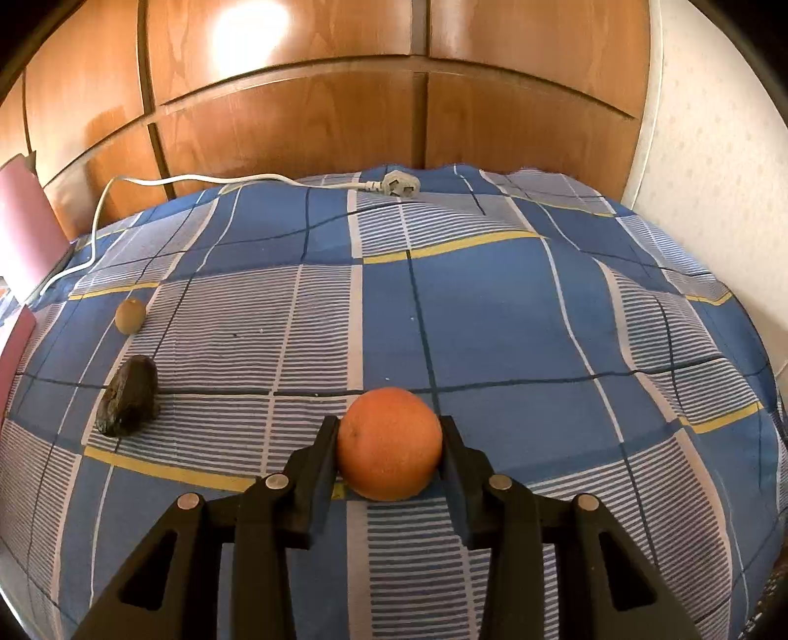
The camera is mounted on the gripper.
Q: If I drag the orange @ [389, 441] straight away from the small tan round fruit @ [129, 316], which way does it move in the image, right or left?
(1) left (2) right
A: 2
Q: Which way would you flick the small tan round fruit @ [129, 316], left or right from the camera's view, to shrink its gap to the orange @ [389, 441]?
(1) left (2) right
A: 2
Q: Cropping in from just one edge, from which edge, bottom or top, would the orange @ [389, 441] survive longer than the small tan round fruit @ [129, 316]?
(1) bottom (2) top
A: 2
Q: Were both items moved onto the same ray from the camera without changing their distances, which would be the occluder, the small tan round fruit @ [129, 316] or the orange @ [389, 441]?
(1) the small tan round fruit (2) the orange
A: 2
